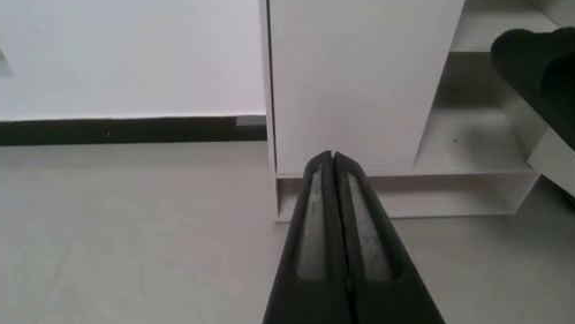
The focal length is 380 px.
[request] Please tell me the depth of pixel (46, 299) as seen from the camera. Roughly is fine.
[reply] Maybe 56 cm.
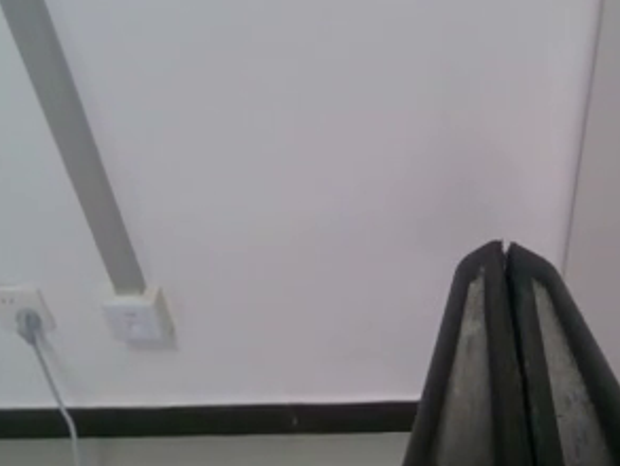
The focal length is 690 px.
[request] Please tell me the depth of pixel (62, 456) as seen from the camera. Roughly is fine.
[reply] Maybe 95 cm.
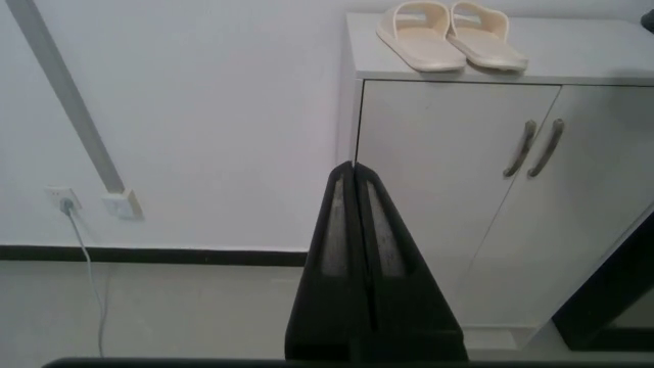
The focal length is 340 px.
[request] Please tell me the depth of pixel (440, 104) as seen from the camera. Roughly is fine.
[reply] Maybe 36 cm.
